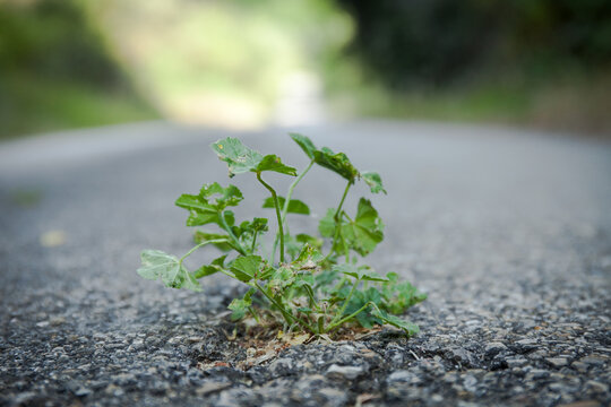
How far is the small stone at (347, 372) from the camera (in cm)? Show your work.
Edge pixels: (326, 370), (363, 373)
Physical size ~ 2.2 cm
Size in the image = sqrt((363 - 326)**2 + (373 - 370)**2) = 37 px
Focal length ~ 1240 px
Distance = focal length * physical size / size in the image = 1240 * 2.2 / 37 = 73.7 cm
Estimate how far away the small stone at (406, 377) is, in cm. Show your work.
Edge pixels: (386, 379), (421, 379)
Physical size ~ 2.0 cm
Size in the image = 421 - 386 = 35 px
Distance = focal length * physical size / size in the image = 1240 * 2.0 / 35 = 70.9 cm
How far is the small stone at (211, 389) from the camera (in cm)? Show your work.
Edge pixels: (195, 392), (230, 383)
Physical size ~ 2.1 cm
Size in the image = sqrt((230 - 195)**2 + (392 - 383)**2) = 36 px
Distance = focal length * physical size / size in the image = 1240 * 2.1 / 36 = 72.3 cm
